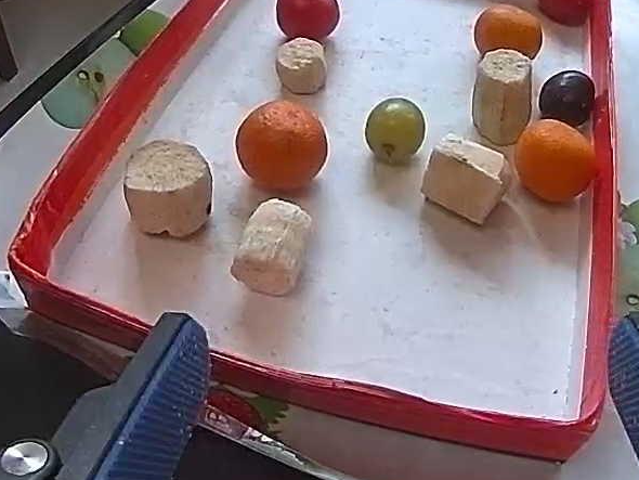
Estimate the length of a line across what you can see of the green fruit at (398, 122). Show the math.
True size ≈ 2.9 cm
Opposite edges: (379, 161), (410, 100)
Size in the image = √((410 - 379)² + (161 - 100)²) = 68 px
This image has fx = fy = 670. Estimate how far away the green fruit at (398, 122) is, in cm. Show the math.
Depth = focal length × true size / size in the image = 670 × 2.9 / 68 = 28.6 cm
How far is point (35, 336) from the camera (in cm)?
19.5
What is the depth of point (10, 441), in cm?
18.1
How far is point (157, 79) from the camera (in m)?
0.29
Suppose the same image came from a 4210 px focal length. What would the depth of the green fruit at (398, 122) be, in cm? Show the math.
Depth = focal length × true size / size in the image = 4210 × 2.9 / 68 = 179.5 cm
